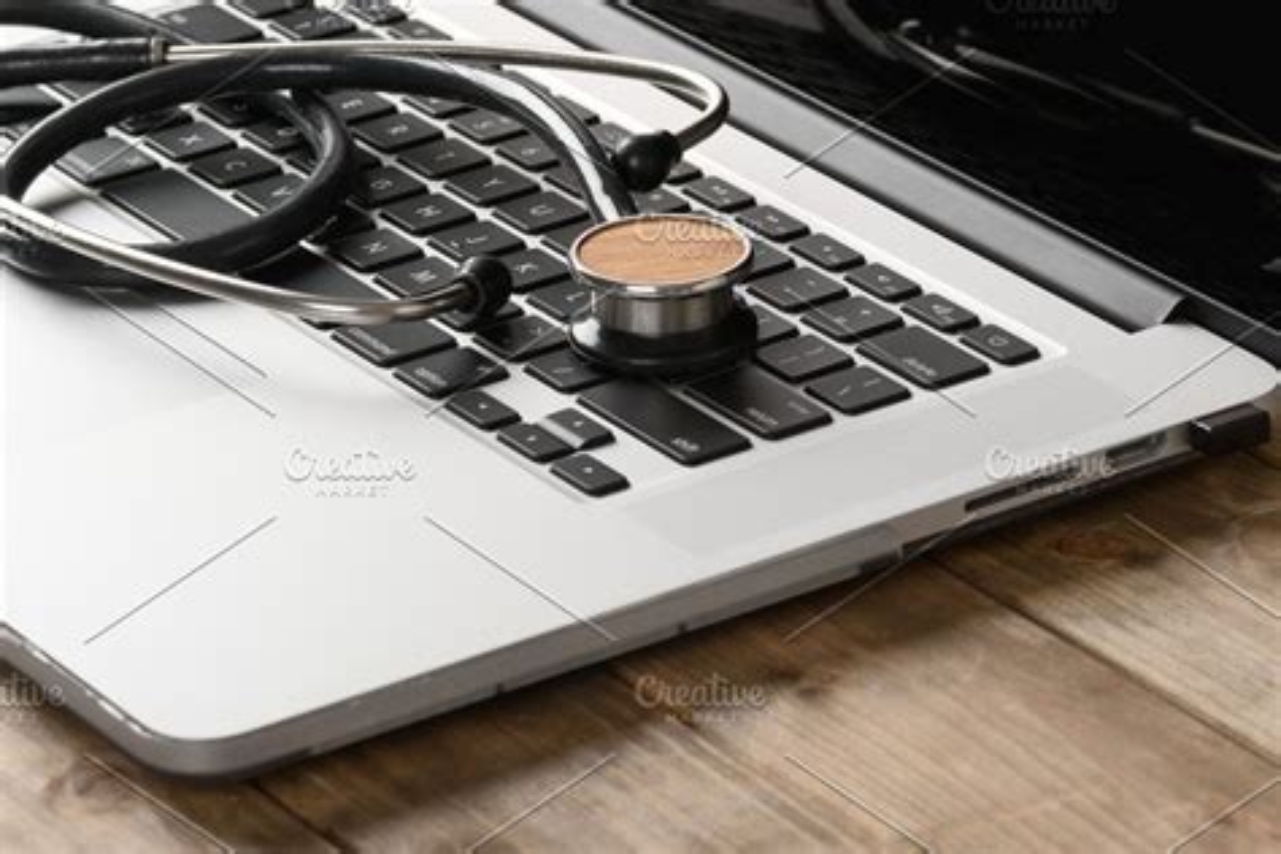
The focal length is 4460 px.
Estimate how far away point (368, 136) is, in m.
1.206
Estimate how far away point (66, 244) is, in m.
1.101
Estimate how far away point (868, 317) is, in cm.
109.9
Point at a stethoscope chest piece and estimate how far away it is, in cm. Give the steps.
Position in the image: (663, 295)
Opposite edges: (574, 274), (749, 309)
Apparent size = sqrt((749 - 574)^2 + (309 - 274)^2) = 178 px
Physical size: about 4.3 cm
Depth = focal length * physical size / apparent size = 4460 * 4.3 / 178 = 107.7 cm
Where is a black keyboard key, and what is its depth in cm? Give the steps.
Position in the image: (663, 422)
Opposite edges: (585, 393), (744, 449)
Apparent size = sqrt((744 - 585)^2 + (449 - 393)^2) = 169 px
Physical size: about 4.0 cm
Depth = focal length * physical size / apparent size = 4460 * 4.0 / 169 = 105.6 cm
